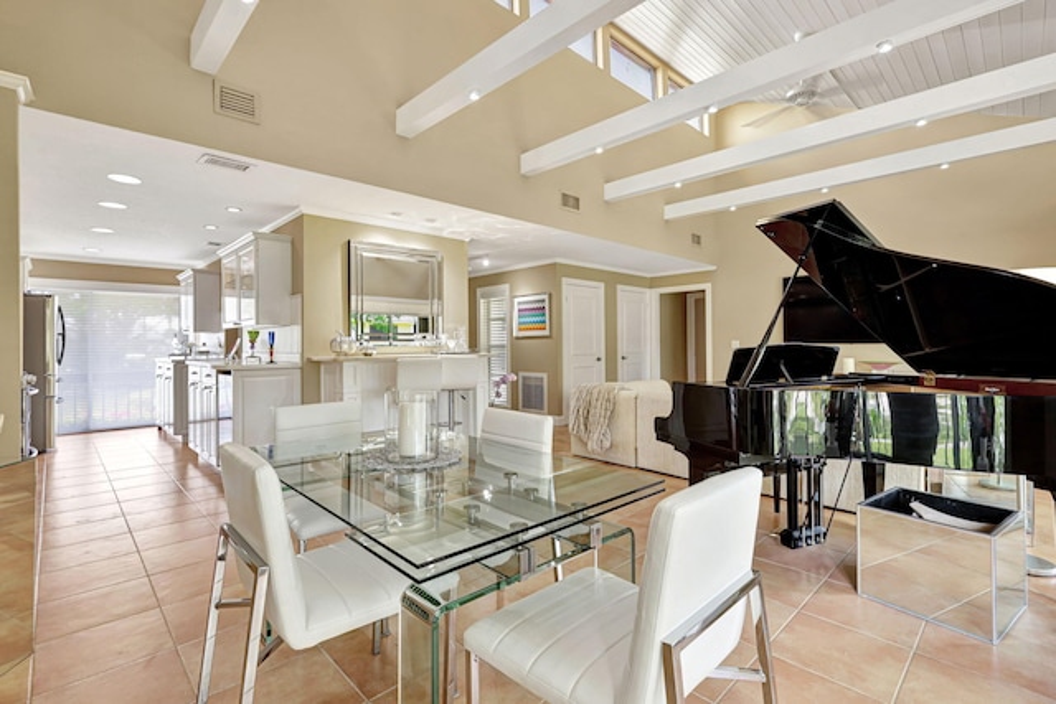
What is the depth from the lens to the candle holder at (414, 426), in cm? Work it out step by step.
Opposite edges: (410, 390), (410, 464)
Actual size across the line of sight ≈ 28.7 cm
Size in the image = 464 - 390 = 74 px
Focal length ≈ 500 px
Distance = focal length · actual size / size in the image = 500 · 28.7 / 74 = 193.9 cm
